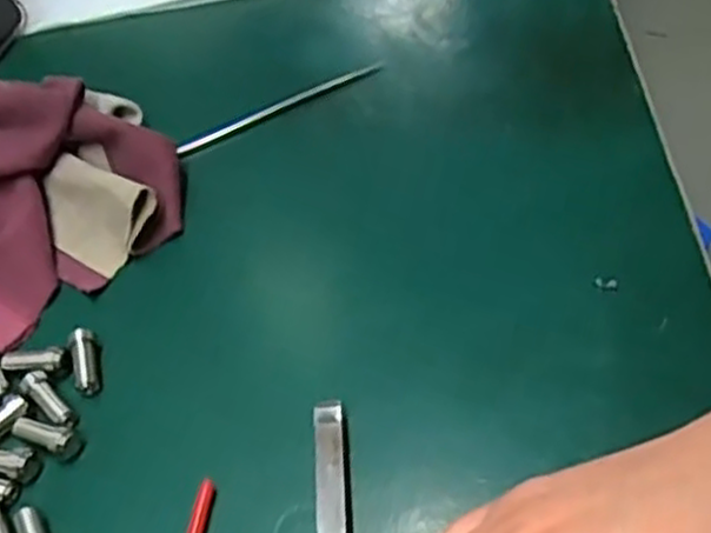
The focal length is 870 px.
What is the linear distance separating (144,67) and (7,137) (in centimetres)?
13.5

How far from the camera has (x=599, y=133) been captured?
389 millimetres

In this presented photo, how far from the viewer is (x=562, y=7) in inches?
17.79

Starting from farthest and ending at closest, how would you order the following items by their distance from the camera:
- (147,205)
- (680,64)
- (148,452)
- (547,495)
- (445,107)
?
(680,64) → (445,107) → (147,205) → (148,452) → (547,495)

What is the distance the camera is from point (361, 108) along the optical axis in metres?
0.418

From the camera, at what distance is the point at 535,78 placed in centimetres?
42.2

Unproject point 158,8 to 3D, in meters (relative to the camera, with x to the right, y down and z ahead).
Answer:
(-0.110, -0.145, 0.502)

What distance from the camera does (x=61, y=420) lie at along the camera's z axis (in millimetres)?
326

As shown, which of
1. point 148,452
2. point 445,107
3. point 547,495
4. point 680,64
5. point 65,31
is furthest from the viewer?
point 680,64

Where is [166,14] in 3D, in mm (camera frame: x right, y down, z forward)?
(-106, -142, 503)

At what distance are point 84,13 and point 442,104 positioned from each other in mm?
226

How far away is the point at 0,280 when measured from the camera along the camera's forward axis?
0.382 meters

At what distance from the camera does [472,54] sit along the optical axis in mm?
437

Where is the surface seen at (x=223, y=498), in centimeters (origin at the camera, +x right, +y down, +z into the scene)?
(-4.5, 8.0, 30.1)

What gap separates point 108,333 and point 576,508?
22.0cm

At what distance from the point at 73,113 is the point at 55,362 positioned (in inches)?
4.72

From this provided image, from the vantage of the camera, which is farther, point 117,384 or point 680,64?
point 680,64

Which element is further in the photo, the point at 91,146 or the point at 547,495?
the point at 91,146

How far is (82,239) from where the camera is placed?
0.394 m

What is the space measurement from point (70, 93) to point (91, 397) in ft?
0.475

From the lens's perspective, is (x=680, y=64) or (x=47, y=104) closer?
(x=47, y=104)

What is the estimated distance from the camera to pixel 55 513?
0.311m

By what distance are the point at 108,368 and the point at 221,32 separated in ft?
0.765
